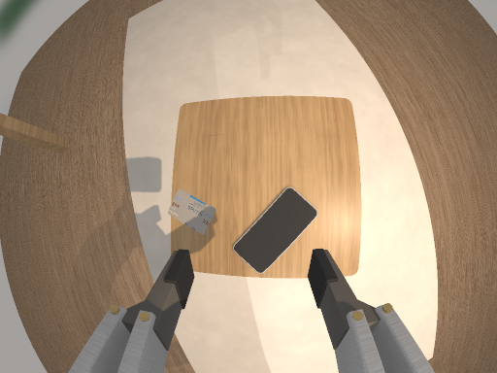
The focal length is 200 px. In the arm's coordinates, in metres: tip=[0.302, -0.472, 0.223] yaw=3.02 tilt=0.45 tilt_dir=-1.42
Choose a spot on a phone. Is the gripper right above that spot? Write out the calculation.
Phone: pixel (276, 230)
Going straight down, the gripper lands at: (268, 228)
Error right in the picture ≈ 0.014 m
Error up in the picture ≈ -0.003 m
Picture right, in the arm's axes = (cos(yaw), sin(yaw)) = (cos(3.02), sin(3.02)) = (-0.993, 0.121)
Picture up, in the arm's axes = (-sin(yaw), cos(yaw)) = (-0.121, -0.993)
Move = error right · picture right + error up · picture up = 0.014 · (-0.993, 0.121) + (-0.003) · (-0.121, -0.993) = (-0.014, 0.005) m
Goal = tip + move = (0.302, -0.472) + (-0.014, 0.005) = (0.288, -0.467) m
Length of the move = √((-0.014)² + 0.005²) = 0.015 m
Lined up (within 0.02 m)? 0.015 < 0.02, so yes
